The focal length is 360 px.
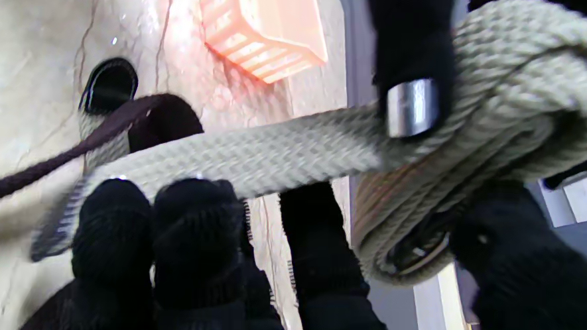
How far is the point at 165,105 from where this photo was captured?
0.215m

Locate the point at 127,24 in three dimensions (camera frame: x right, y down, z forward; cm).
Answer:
(-13.0, -11.0, 27.9)

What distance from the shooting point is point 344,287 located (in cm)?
12.1

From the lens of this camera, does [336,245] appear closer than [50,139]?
Yes

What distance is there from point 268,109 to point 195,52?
0.403 feet

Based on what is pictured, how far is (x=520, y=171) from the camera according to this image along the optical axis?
11.6 centimetres

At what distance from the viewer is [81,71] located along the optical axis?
229 mm

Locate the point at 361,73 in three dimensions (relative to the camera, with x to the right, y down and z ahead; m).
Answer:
(0.129, -0.176, 0.731)

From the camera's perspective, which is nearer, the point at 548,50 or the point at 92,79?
the point at 548,50

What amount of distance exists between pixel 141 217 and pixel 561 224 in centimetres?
42.7

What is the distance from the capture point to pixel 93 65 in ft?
0.786

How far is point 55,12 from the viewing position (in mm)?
226

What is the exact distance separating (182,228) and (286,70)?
1.257 feet

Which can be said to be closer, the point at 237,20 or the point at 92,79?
the point at 92,79

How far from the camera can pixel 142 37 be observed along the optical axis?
0.948 ft

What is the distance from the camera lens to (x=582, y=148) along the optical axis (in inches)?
4.29

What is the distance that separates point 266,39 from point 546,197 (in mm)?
337
